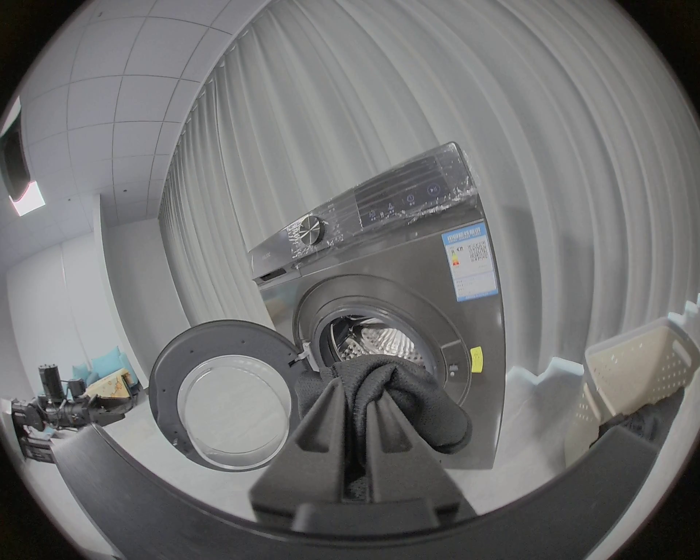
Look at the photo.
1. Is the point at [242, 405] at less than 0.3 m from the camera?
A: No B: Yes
A
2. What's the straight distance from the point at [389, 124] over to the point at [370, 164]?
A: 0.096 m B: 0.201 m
B
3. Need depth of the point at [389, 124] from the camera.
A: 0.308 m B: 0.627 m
B
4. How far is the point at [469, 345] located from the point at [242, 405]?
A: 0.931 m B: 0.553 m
B
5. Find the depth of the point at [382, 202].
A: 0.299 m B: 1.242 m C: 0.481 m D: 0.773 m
A
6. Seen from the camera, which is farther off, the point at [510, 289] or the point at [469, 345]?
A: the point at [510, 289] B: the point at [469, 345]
A
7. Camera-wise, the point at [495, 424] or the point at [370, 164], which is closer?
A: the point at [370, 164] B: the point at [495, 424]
B
